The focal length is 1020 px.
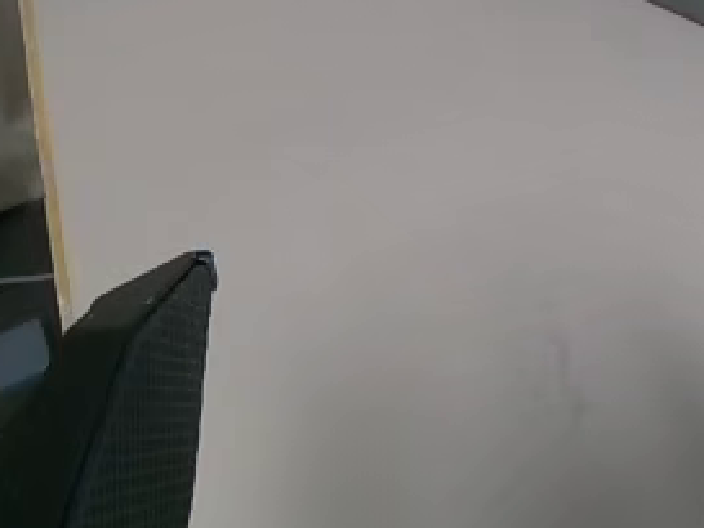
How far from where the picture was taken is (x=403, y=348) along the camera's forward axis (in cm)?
24.3

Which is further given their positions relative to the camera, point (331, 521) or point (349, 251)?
point (349, 251)

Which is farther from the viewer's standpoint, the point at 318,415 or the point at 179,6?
the point at 179,6

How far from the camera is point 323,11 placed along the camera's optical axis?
33.2 cm

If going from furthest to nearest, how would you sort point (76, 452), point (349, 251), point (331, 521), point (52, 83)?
point (52, 83) > point (349, 251) > point (331, 521) > point (76, 452)

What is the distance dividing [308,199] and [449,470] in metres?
0.091

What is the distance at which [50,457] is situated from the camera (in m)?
0.091

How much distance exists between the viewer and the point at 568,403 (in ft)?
0.743

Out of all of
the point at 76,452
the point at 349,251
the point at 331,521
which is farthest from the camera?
the point at 349,251

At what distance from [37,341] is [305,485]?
1.065m

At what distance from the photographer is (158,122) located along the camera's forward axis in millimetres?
308

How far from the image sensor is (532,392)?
230 millimetres

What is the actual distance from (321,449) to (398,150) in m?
0.094

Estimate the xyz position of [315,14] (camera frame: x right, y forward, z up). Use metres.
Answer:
(-0.011, 0.332, 0.082)

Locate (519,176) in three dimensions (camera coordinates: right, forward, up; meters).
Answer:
(0.046, 0.272, 0.024)

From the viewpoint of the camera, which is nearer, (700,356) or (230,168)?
(700,356)

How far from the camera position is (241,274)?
26.6 centimetres

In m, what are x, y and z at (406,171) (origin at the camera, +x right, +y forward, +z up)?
(0.015, 0.280, 0.026)

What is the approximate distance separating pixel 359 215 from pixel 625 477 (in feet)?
0.327

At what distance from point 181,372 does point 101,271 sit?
6.31 inches

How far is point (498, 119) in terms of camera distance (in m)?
0.287

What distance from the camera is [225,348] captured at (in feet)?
0.824

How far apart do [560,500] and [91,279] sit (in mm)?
134
